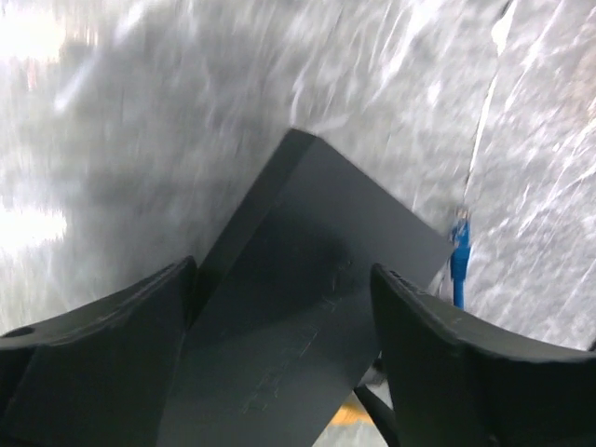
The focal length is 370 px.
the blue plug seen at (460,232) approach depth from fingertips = 0.049m
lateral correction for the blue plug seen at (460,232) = right
